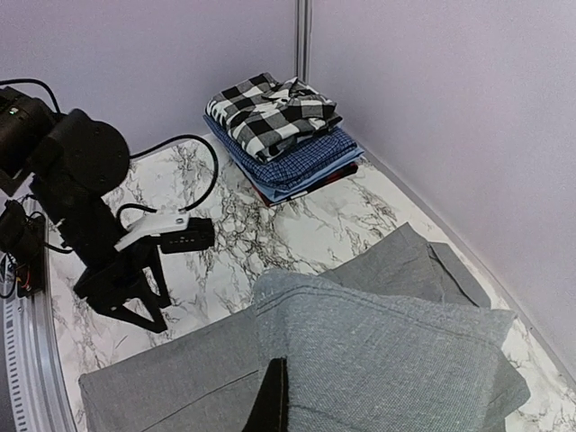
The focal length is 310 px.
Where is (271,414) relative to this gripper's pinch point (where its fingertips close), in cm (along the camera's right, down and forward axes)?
(-0.3, -0.6, -3.3)

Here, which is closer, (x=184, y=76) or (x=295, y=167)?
(x=295, y=167)

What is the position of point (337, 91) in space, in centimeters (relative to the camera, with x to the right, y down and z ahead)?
(14.1, -30.0, 71.3)

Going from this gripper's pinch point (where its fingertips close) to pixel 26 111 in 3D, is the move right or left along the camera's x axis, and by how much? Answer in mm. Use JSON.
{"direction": "left", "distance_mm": 224}

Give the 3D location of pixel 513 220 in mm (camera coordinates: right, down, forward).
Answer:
(376, 12, 403)

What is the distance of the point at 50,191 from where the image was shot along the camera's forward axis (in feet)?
0.72

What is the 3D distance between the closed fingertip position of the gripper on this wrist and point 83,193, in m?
0.19

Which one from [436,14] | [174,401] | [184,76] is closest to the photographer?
[174,401]

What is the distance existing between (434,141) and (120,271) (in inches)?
20.88

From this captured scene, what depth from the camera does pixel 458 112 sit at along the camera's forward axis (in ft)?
1.43

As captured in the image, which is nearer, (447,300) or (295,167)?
(447,300)

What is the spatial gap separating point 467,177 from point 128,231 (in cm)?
51.5

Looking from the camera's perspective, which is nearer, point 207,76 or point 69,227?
point 69,227

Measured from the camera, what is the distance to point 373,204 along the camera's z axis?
578mm

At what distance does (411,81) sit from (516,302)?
1.462 ft

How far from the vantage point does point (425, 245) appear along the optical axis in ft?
1.58

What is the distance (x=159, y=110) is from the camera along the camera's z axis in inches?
26.84

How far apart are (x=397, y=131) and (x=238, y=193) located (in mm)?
344

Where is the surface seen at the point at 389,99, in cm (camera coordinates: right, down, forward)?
(21.9, -23.0, 57.1)

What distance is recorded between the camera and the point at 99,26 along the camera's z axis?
0.47 metres

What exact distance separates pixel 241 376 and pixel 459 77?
55.0 cm

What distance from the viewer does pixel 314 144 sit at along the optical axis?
57.4 centimetres

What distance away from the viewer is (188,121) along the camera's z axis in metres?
0.74

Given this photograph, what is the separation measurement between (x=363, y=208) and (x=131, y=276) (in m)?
0.43

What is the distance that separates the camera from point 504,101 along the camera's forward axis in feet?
1.15

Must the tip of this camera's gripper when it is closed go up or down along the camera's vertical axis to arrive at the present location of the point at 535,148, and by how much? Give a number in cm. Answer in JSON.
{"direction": "up", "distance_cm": 14.5}

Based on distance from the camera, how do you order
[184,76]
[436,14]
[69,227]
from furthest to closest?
[184,76]
[436,14]
[69,227]
